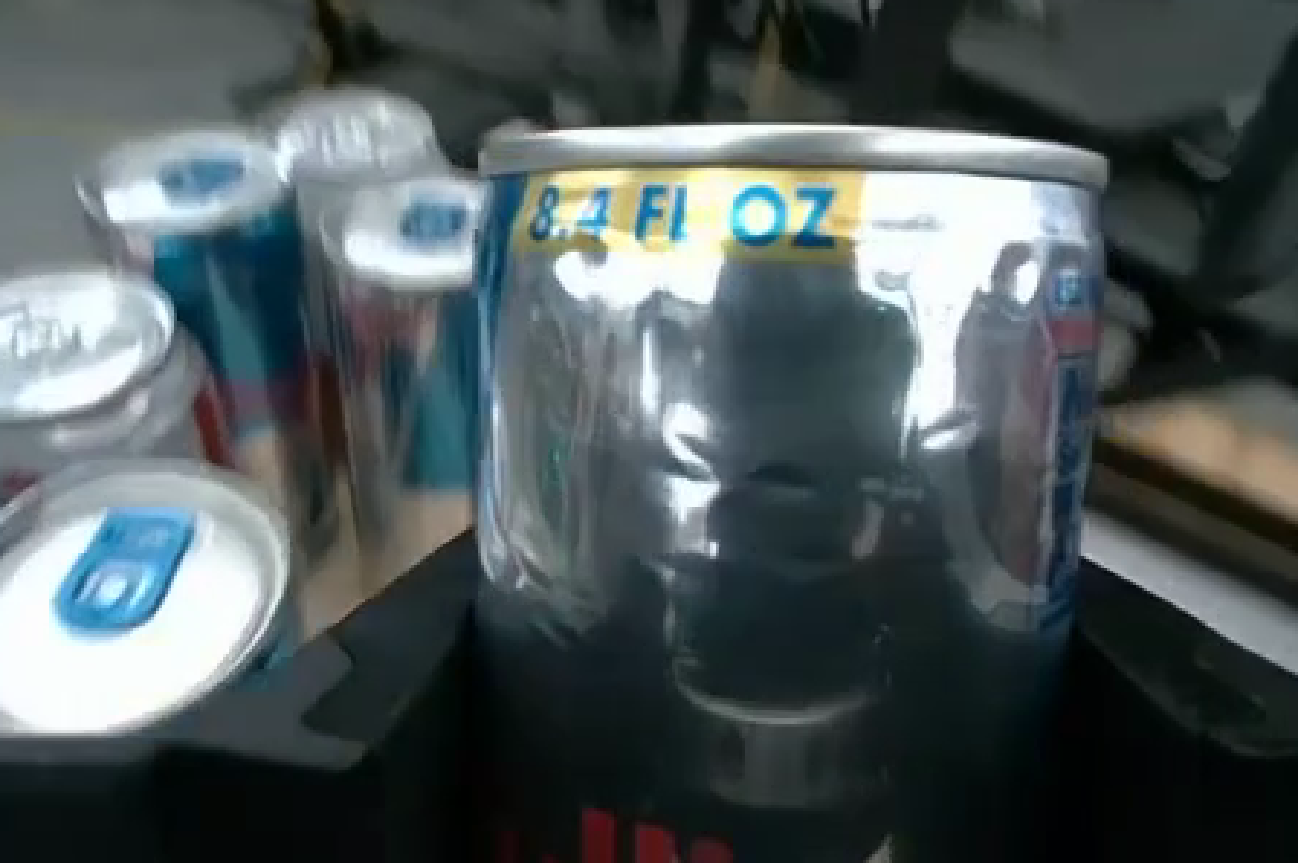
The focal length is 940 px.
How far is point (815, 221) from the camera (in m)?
0.061
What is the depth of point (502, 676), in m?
0.076
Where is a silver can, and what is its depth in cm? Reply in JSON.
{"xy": [792, 441], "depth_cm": 6.3}
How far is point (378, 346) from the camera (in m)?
0.232
